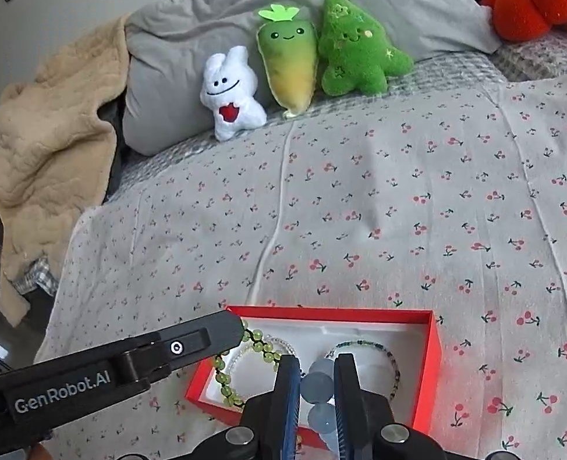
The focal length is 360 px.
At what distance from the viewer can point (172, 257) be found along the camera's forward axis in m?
0.51

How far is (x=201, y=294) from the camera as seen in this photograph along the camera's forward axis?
16.29 inches

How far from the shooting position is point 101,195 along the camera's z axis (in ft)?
2.85

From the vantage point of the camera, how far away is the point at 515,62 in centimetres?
52.4

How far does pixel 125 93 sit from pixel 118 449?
2.970 feet

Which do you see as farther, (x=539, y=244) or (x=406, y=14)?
(x=406, y=14)

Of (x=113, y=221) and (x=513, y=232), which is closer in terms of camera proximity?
(x=513, y=232)

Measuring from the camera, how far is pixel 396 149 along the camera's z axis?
0.41 metres

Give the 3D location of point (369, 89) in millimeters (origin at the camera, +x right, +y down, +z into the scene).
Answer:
(146, -253, 592)

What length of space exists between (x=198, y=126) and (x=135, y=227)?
1.076 feet

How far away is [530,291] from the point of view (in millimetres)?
230

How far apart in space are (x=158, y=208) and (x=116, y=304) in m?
0.18

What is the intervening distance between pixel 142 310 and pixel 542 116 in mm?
581

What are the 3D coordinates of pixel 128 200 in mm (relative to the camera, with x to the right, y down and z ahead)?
(-307, -64, 662)

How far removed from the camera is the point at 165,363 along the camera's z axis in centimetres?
15.9

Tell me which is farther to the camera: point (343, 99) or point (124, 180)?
point (124, 180)

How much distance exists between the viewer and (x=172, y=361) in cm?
15.8
